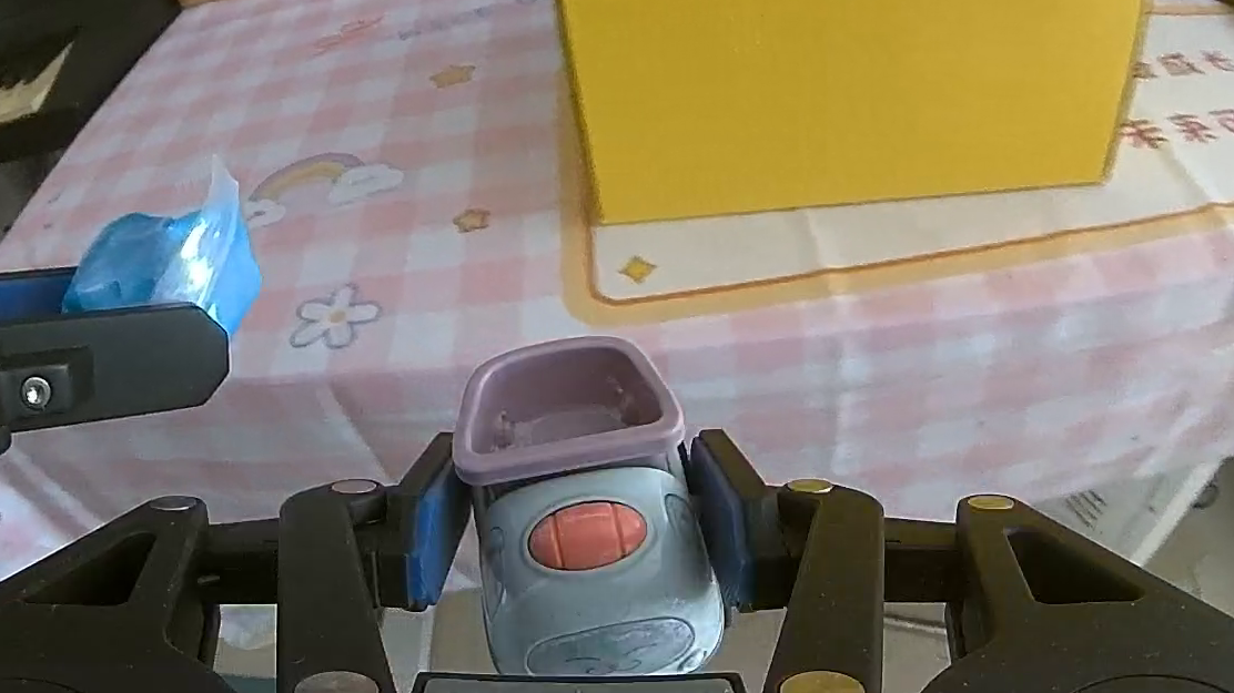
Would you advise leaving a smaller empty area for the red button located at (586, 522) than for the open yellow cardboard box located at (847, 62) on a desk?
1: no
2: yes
2

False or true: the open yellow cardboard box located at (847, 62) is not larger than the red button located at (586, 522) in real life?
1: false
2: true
1

